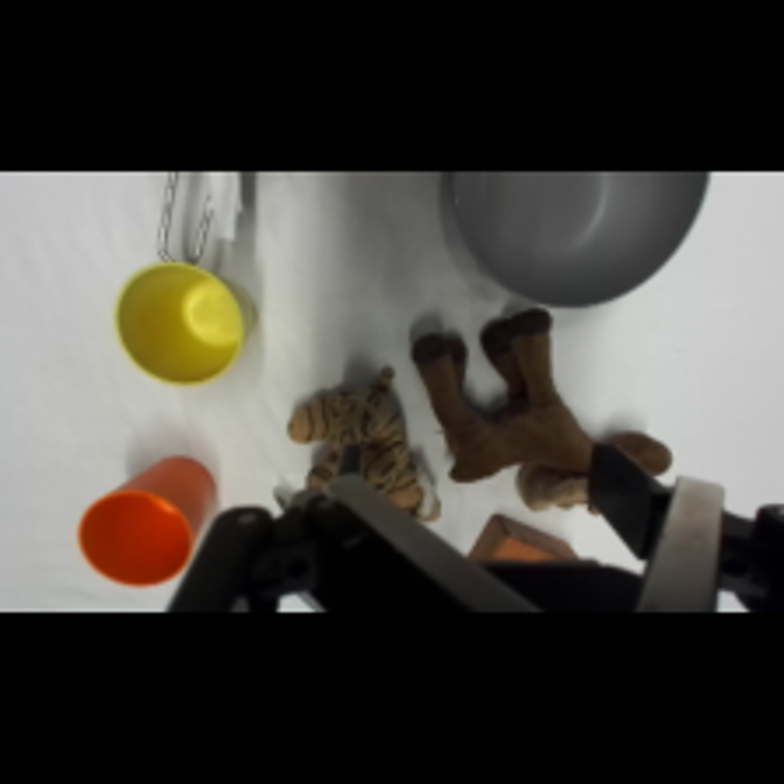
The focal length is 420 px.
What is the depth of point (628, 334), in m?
0.383
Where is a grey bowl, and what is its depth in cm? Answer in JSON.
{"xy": [575, 232], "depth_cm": 35.0}
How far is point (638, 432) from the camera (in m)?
0.384
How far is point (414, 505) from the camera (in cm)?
34.6
